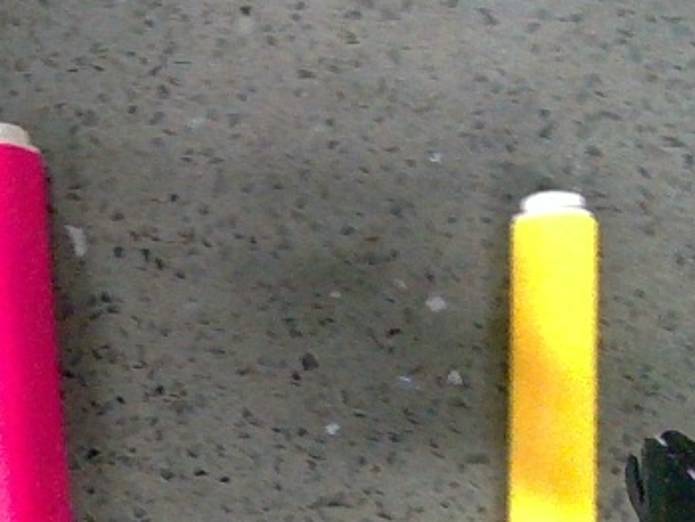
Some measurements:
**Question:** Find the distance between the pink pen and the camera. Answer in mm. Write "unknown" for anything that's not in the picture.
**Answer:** 132

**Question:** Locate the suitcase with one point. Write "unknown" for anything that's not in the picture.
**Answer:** unknown

